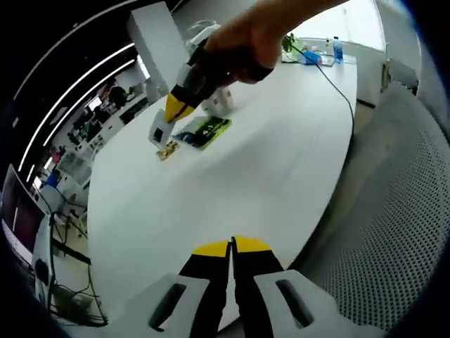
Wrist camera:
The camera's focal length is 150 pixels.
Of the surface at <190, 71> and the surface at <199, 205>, the surface at <190, 71> is higher.
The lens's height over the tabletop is 0.190 m.
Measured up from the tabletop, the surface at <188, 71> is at 0.173 m.
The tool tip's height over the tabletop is 0.070 m.
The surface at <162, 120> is 0.114 m above the tabletop.
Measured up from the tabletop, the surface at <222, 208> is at 0.000 m.
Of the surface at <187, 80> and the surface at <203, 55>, the surface at <203, 55> is higher.
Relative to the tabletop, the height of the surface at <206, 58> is 0.180 m.
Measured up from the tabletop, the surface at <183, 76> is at 0.168 m.
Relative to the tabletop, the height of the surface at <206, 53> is 0.188 m.
